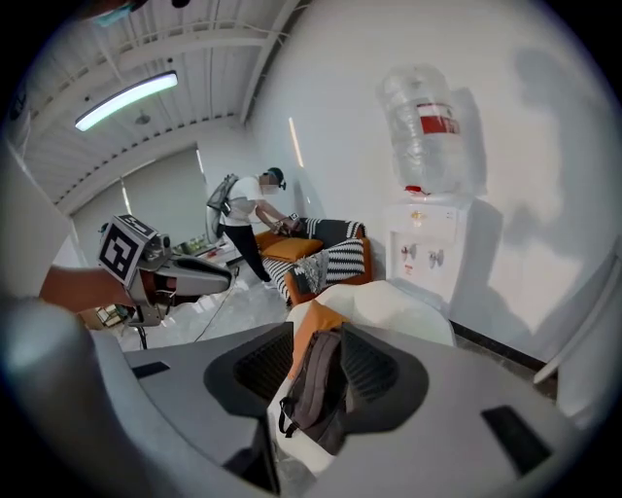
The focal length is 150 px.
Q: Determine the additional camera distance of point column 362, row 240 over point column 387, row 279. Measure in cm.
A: The gap is 40.5 cm.
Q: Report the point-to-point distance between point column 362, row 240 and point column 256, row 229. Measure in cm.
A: Looks like 214.3 cm.
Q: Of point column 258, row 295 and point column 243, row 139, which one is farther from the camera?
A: point column 243, row 139
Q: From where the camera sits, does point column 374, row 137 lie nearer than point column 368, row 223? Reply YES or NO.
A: YES.
